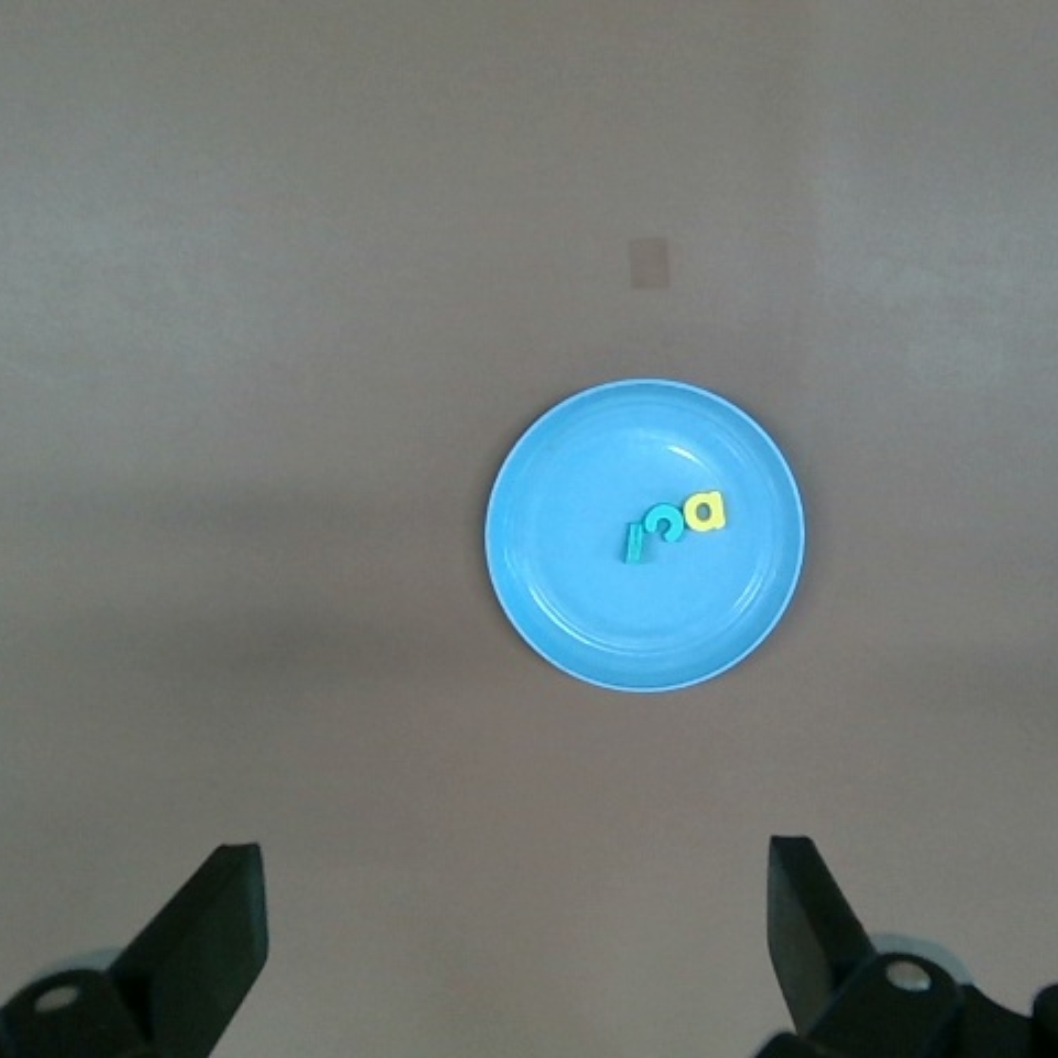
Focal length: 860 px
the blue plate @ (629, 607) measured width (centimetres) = 20
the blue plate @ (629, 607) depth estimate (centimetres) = 56
